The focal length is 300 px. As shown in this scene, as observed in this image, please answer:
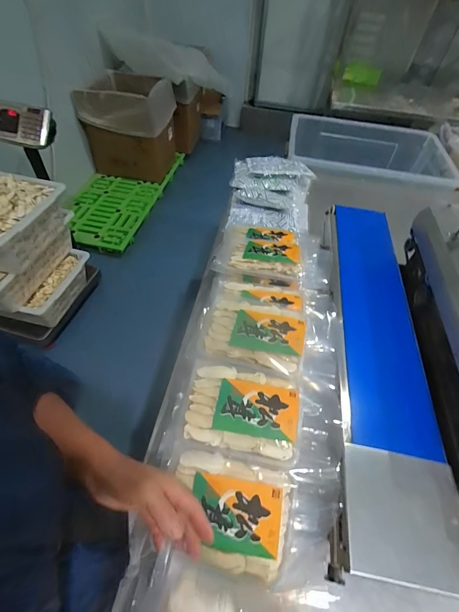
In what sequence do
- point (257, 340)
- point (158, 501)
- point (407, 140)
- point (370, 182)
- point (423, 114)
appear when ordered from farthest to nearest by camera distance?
point (423, 114), point (407, 140), point (370, 182), point (257, 340), point (158, 501)

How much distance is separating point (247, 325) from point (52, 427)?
1.019 ft

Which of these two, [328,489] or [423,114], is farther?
[423,114]

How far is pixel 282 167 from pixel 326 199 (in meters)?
0.285

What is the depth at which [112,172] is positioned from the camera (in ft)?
7.466

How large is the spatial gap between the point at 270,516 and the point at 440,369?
385 millimetres

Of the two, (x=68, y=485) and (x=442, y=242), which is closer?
(x=68, y=485)

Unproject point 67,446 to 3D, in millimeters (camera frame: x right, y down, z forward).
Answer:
(-180, 157, 334)

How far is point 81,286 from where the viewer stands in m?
1.478

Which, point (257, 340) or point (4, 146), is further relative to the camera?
point (4, 146)

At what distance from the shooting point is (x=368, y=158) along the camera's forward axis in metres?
1.622

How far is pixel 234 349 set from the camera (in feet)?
1.648

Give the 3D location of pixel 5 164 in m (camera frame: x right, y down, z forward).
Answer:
(-0.966, -0.613, 1.298)

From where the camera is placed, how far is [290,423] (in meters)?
0.433

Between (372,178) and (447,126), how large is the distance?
1.391 metres

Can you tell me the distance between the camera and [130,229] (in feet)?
6.335

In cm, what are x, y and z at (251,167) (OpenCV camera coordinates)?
(8.0, -50.8, 110.5)

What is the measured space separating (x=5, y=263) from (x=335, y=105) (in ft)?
7.099

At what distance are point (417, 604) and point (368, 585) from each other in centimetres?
7.6

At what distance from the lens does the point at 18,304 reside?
1.192 metres

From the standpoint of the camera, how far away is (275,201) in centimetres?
101.4

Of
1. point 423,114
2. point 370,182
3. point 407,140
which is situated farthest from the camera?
point 423,114

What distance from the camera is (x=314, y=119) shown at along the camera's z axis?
155.6cm
